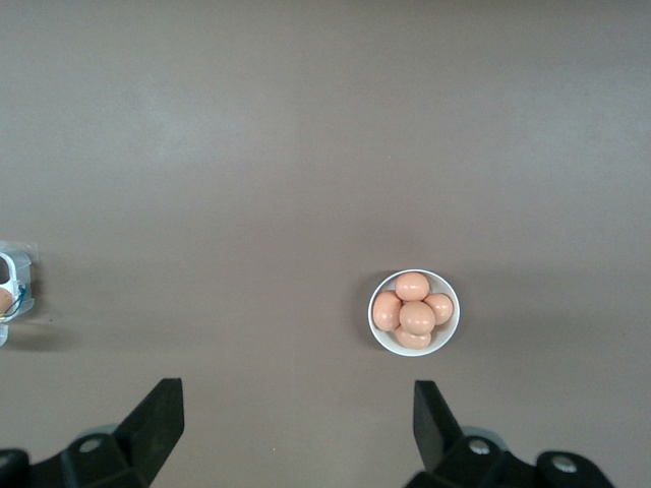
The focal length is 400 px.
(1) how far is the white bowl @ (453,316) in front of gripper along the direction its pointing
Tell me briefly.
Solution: Something like 13.6 inches.
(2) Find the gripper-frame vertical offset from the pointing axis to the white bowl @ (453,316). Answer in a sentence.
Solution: Shift 2.9 inches down.
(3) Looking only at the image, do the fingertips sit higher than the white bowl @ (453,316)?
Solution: No.
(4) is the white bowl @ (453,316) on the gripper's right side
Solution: yes
